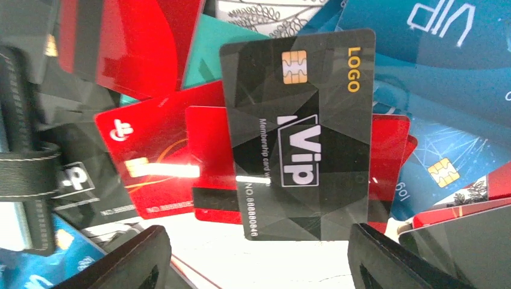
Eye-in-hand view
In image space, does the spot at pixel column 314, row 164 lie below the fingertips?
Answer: no
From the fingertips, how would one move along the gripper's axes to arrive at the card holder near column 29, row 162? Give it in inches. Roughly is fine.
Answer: left: 4 inches, then up: 1 inch, then forward: 1 inch
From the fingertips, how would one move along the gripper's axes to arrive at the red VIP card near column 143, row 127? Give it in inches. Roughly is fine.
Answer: left: 2 inches, then up: 1 inch, then forward: 1 inch
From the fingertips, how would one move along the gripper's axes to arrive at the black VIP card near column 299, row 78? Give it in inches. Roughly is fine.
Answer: right: 1 inch, then up: 2 inches, then forward: 1 inch
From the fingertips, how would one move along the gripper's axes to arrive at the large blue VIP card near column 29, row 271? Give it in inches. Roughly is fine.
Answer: left: 5 inches, then down: 2 inches, then forward: 1 inch
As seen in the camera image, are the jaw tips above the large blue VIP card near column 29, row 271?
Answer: yes
